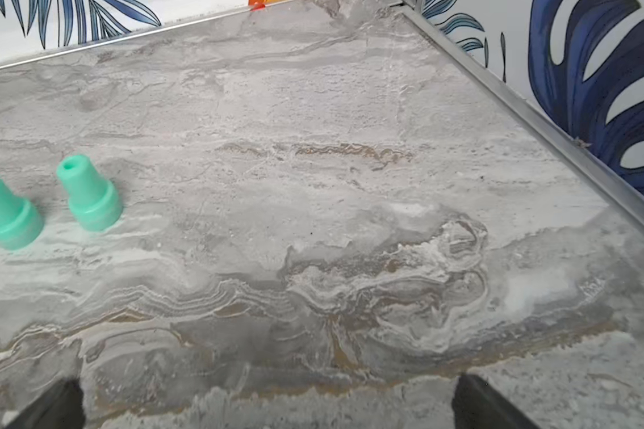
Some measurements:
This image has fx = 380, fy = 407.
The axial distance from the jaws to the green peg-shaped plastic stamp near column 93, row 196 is 122 mm.
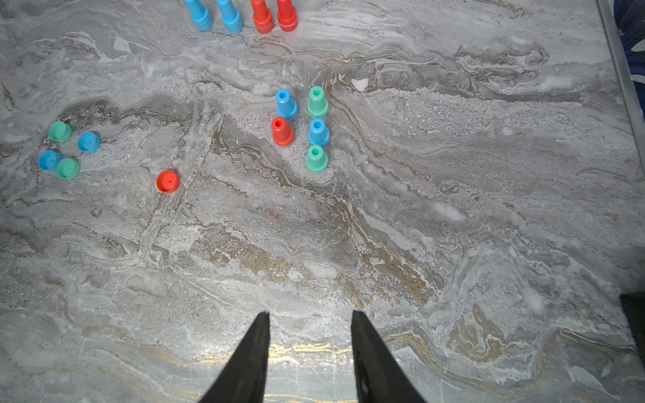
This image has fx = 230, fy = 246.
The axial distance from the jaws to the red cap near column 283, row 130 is 195 mm.
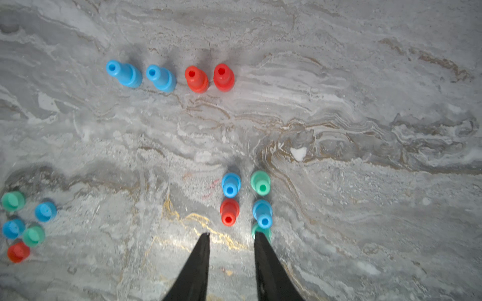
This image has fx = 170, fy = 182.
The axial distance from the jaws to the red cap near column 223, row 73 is 146 mm.
